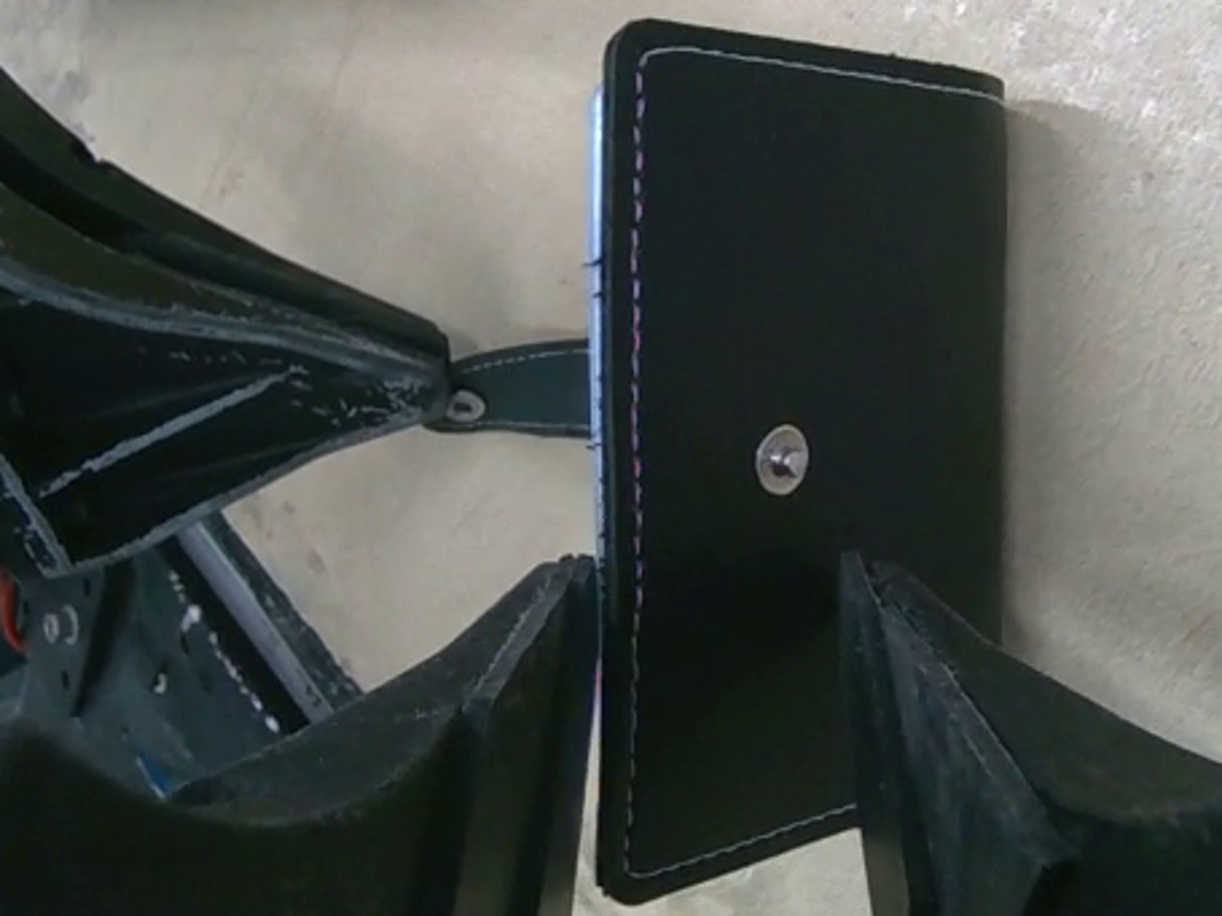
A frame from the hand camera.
### Measure longest side of the black card holder. Measure in inches.
about 4.1 inches

### Depth estimate for the black card holder, please. Measure in inches.
about 5.8 inches

### What's the distance from my viewpoint to the black strap in inches?
about 10.0 inches

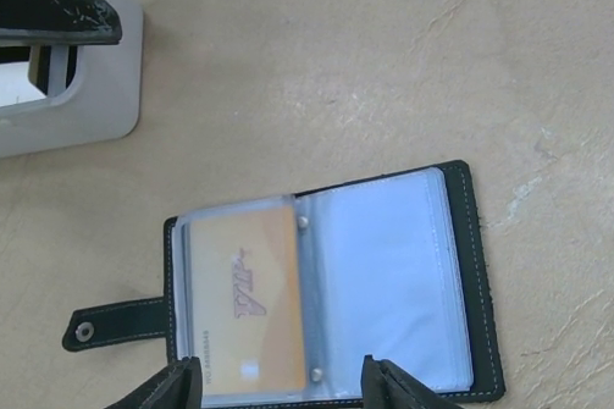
### Measure longest side of the strap. Measure in inches.
about 2.0 inches

### Depth estimate for the strap, please. Measure in inches.
about 10.9 inches

### What's the distance from my viewpoint to the orange-yellow credit card in inches?
about 9.9 inches

